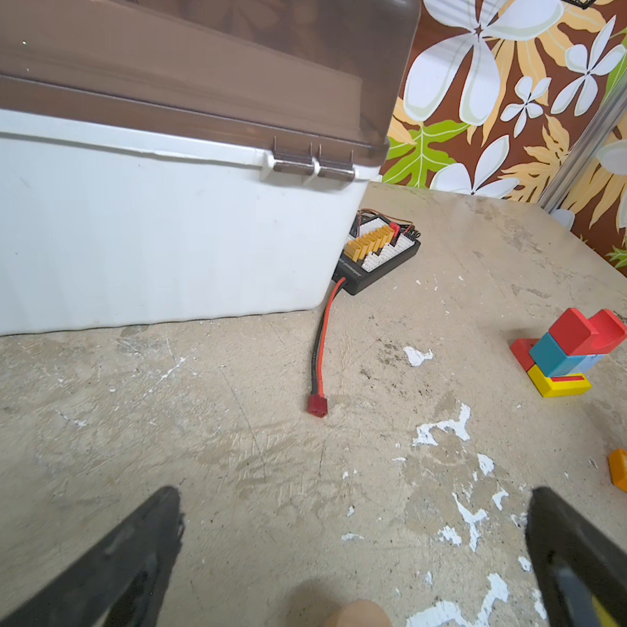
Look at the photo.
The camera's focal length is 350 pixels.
**Question:** The red block at (594, 336) lands on which side, right or left, if the image is flipped side-to-side?
**Answer:** left

**Question:** Swiping the yellow block at (563, 386) away from the gripper: left or right, from the camera's view?
**Answer:** right

